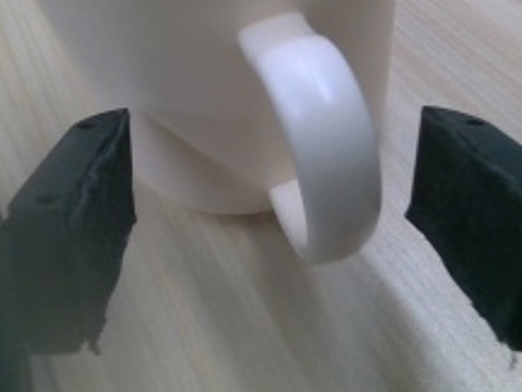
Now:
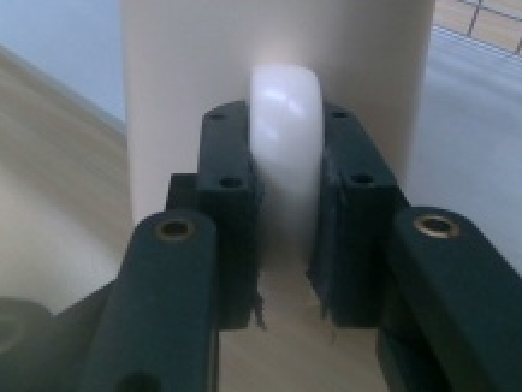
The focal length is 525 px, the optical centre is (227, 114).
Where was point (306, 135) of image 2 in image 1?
moved
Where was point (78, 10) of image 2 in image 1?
out of view
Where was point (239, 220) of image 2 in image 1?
on the gripper
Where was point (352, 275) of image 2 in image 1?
on the gripper
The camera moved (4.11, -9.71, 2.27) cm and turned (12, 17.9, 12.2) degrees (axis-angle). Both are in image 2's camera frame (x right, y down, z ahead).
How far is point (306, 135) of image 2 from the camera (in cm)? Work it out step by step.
Match in image 1: it moved, so can't triangulate
Estimated depth ≈ 8.2 cm
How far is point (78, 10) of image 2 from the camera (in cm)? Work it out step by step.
Match in image 1: out of view, so can't triangulate
Estimated depth ≈ 31.4 cm
